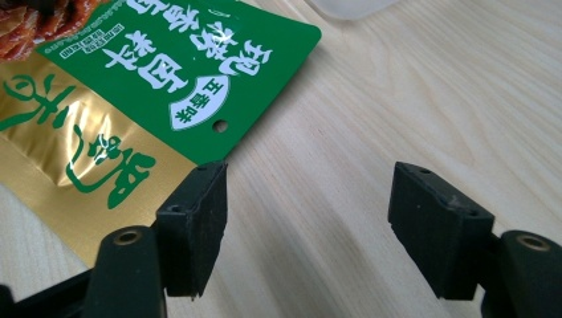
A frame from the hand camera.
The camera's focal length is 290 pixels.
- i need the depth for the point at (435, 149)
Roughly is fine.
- 150 millimeters
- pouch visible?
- Yes
